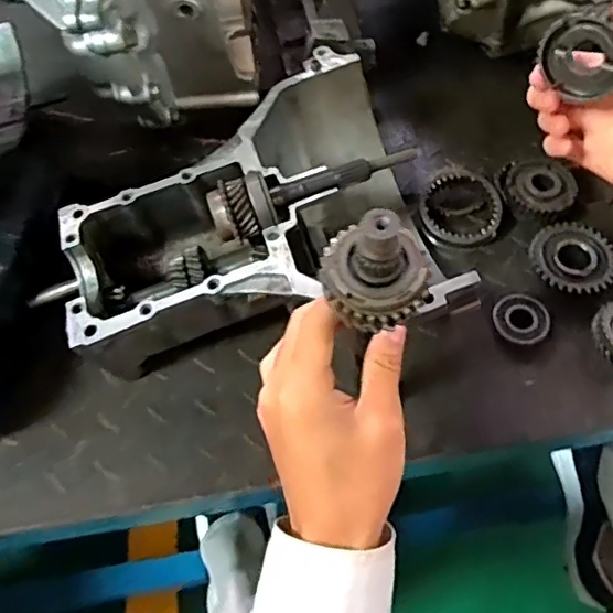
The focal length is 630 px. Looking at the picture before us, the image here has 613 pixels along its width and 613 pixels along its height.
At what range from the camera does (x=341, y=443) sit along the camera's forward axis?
13.42 inches

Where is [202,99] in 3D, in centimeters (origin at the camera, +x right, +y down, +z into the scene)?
(-10.6, -21.9, 64.6)

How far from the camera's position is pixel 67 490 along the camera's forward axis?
545 millimetres

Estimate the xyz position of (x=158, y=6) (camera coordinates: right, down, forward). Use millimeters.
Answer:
(-128, -265, 534)

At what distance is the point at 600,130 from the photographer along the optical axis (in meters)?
0.407

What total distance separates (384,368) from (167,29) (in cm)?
39.1

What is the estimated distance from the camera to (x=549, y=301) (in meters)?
0.563

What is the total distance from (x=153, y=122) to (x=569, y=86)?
425mm

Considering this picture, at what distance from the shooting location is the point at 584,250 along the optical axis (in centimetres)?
56.5

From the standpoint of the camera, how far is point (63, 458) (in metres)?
0.555

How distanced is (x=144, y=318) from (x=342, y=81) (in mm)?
282

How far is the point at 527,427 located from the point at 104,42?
0.475 meters

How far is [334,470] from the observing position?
341 millimetres

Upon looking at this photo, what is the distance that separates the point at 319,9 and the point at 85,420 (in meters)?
0.456

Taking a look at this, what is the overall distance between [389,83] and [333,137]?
0.265m

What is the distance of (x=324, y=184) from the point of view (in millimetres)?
503

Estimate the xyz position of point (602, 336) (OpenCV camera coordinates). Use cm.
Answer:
(25.2, 2.3, 52.0)

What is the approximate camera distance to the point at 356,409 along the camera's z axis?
0.344m

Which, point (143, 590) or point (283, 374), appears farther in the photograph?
point (143, 590)
